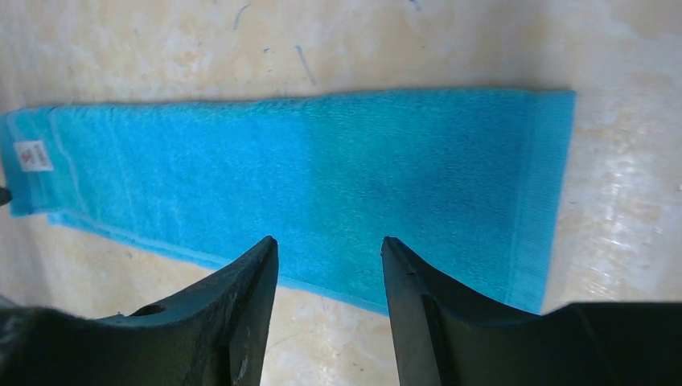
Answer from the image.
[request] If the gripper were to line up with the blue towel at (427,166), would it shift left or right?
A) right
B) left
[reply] A
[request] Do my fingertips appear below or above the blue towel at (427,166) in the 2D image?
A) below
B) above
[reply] A
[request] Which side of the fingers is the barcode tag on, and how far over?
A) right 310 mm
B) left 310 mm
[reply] B
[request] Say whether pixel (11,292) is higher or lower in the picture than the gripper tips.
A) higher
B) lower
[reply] B
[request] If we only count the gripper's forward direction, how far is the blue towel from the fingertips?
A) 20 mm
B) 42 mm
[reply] B
